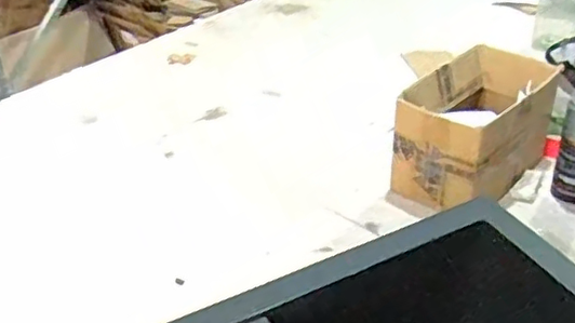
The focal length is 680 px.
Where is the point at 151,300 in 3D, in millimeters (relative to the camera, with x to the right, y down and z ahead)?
(-162, 168, 838)

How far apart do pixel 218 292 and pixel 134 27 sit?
1.846m

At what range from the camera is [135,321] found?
0.819 meters

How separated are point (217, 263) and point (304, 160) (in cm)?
24.6

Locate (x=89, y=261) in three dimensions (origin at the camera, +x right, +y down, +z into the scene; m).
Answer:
(-0.250, 0.127, 0.889)

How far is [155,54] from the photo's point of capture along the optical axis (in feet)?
4.289

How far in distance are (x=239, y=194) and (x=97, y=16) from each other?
173.1 cm

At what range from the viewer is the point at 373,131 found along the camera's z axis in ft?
3.633

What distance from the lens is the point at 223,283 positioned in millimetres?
846

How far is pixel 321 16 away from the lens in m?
1.439

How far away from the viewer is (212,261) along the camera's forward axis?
2.861 ft

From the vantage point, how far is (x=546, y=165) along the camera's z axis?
1.005 meters

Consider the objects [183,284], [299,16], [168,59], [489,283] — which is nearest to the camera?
[489,283]

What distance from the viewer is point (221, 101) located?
1222 millimetres

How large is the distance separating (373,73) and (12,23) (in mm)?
1471

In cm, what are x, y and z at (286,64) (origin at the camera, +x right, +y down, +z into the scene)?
(0.0, -19.1, 134.0)

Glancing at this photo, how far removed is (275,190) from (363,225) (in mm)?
148

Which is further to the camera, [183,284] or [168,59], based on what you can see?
[168,59]

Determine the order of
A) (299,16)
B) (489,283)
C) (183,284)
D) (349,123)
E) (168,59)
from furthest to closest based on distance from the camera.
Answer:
(299,16)
(168,59)
(349,123)
(183,284)
(489,283)

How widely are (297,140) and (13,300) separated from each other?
47.2cm

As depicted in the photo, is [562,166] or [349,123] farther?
[349,123]

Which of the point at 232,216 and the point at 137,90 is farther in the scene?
the point at 137,90

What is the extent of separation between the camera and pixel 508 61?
973 mm
